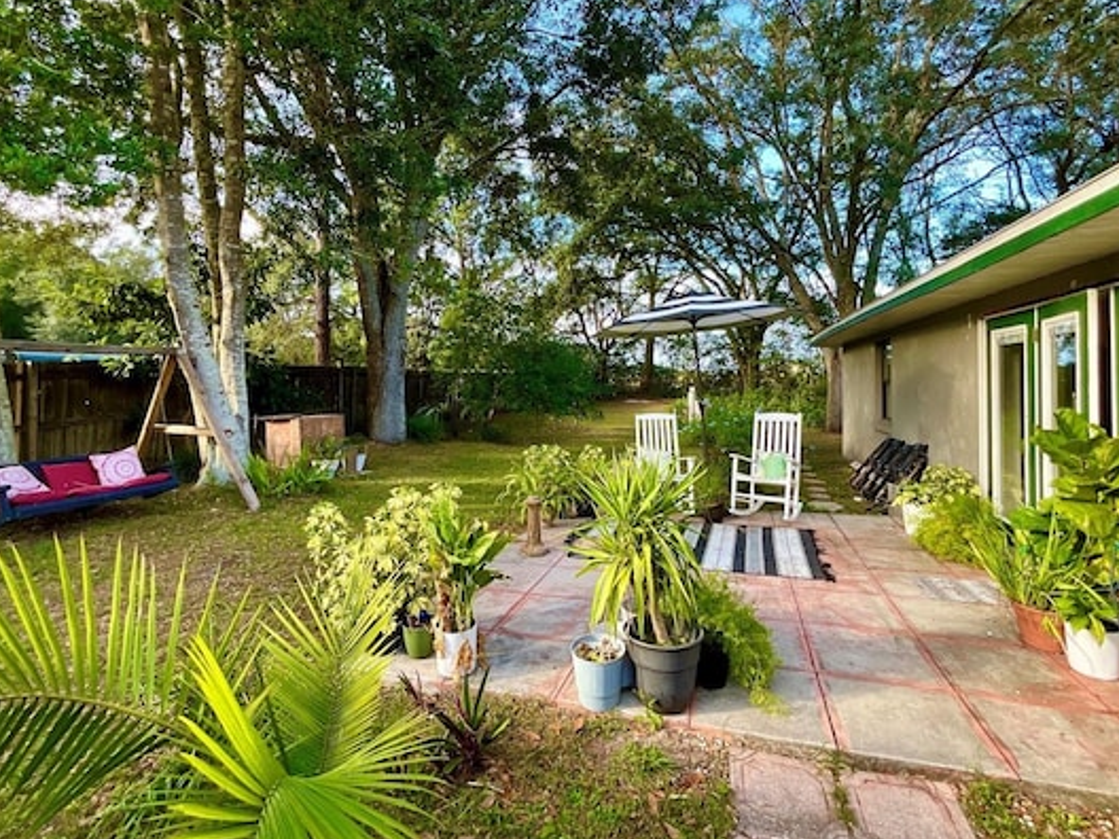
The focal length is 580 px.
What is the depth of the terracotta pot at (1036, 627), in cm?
290.1
